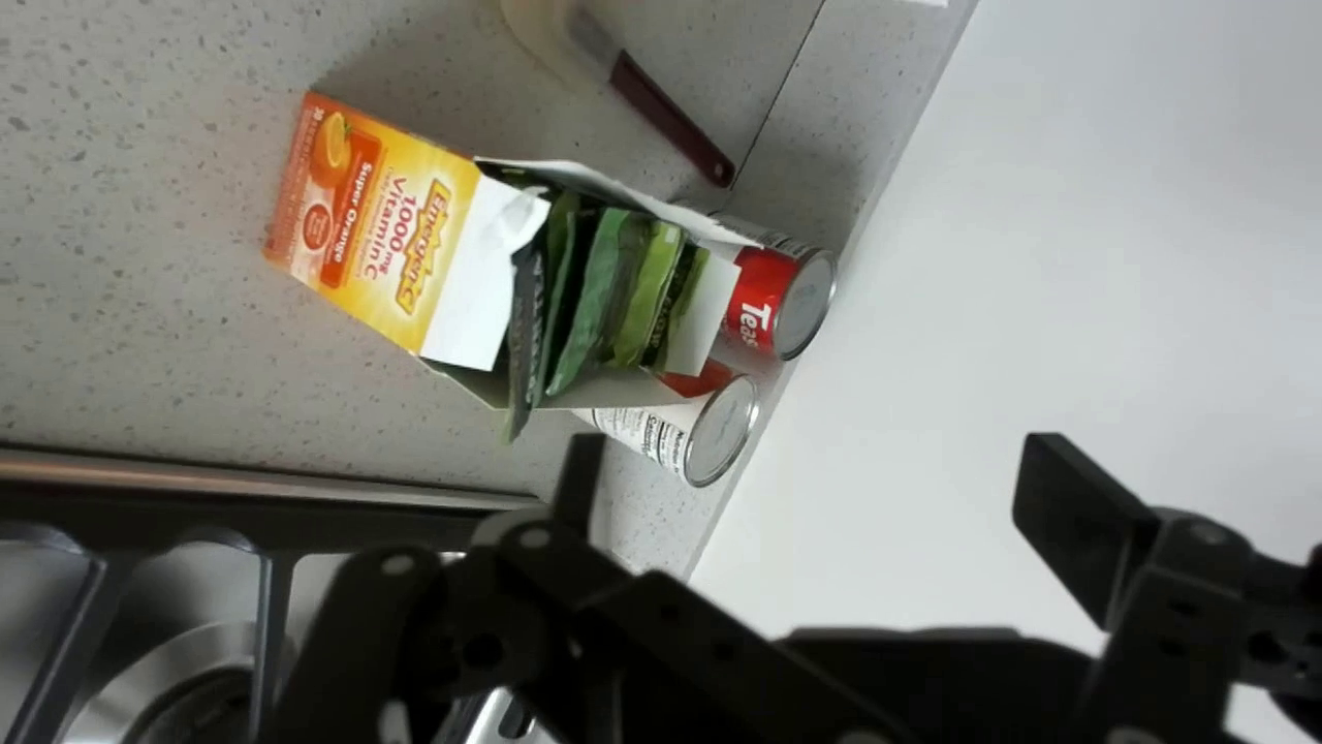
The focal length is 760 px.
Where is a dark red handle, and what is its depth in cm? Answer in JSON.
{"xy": [631, 81], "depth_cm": 41.4}
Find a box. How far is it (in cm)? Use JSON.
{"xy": [401, 228], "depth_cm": 25.7}
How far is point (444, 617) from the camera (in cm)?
10.9
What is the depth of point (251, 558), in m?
0.336
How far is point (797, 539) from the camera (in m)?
0.532
